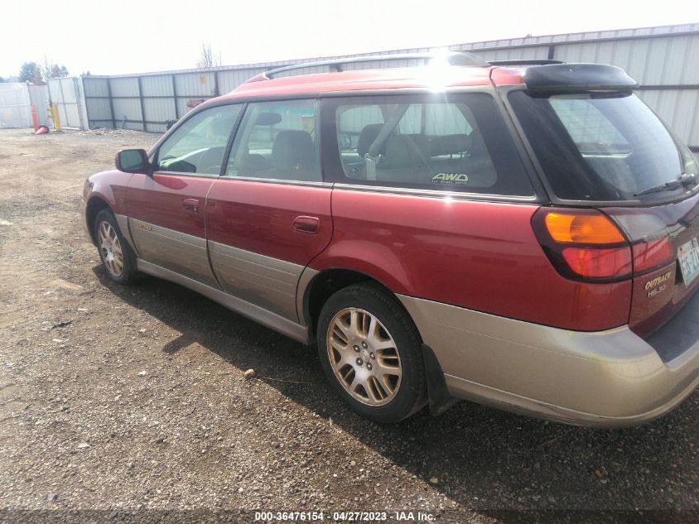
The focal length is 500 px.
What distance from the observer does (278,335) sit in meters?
3.85

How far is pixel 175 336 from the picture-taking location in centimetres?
383

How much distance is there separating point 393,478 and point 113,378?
1.96 meters

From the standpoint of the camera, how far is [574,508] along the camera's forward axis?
2.15 m

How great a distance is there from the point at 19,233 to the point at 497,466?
22.9 feet

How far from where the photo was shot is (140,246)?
4.30 m

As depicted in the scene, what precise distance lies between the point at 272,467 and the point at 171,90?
25464 millimetres

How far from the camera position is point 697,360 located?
2124 millimetres

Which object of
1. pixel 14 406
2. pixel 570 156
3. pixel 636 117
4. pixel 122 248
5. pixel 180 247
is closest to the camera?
pixel 570 156

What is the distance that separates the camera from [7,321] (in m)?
4.07

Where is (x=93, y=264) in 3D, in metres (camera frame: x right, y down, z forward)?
(-2.83, 0.03, 5.52)

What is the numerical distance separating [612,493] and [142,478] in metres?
2.15

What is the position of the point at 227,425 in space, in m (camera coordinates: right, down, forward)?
(-0.67, 0.90, 2.74)

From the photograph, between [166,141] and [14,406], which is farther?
[166,141]

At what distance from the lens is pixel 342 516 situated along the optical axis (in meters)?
2.14

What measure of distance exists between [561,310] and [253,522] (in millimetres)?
1530

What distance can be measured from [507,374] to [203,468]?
150cm

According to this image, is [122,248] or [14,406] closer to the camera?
[14,406]

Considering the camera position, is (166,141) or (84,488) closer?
(84,488)

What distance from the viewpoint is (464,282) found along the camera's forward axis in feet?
6.92

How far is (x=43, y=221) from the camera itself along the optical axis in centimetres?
749

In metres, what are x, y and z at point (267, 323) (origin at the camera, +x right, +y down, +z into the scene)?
(-0.53, 0.40, 3.25)

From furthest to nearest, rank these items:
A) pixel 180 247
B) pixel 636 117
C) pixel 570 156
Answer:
pixel 180 247 > pixel 636 117 > pixel 570 156
